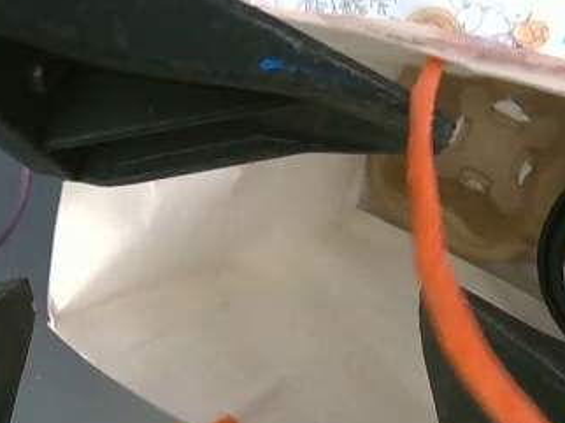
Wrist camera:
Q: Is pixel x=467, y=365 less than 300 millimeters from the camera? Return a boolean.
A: True
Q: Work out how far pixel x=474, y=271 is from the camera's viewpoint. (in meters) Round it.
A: About 0.41 meters
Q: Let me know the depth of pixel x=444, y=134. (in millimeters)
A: About 136 millimeters
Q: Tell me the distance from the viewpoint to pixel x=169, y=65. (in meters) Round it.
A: About 0.10 meters
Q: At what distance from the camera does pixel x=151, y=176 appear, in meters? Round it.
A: About 0.15 meters
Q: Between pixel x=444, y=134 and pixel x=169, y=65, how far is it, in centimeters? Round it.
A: About 6 centimeters
